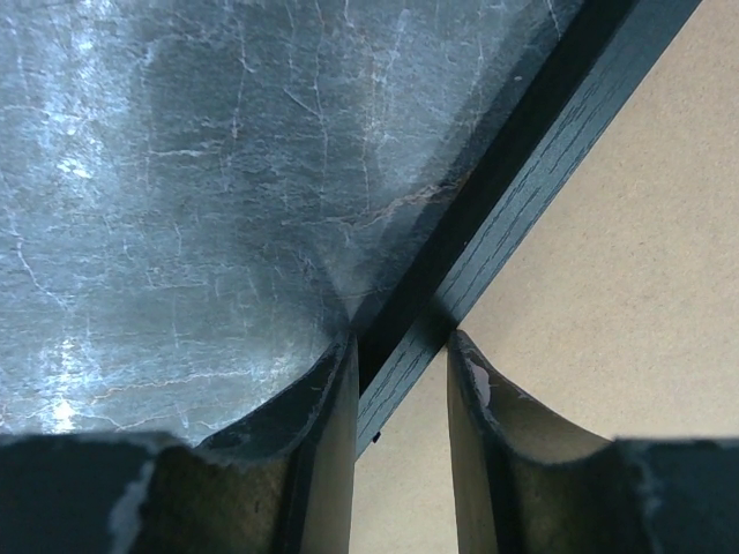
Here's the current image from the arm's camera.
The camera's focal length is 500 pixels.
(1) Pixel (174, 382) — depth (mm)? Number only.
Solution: 142
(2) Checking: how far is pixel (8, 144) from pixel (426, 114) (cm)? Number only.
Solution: 8.3
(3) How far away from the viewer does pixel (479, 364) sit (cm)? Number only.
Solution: 11.0
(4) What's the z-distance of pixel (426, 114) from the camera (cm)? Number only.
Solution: 11.5
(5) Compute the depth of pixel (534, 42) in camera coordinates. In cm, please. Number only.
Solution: 11.1
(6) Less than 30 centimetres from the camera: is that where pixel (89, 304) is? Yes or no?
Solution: yes
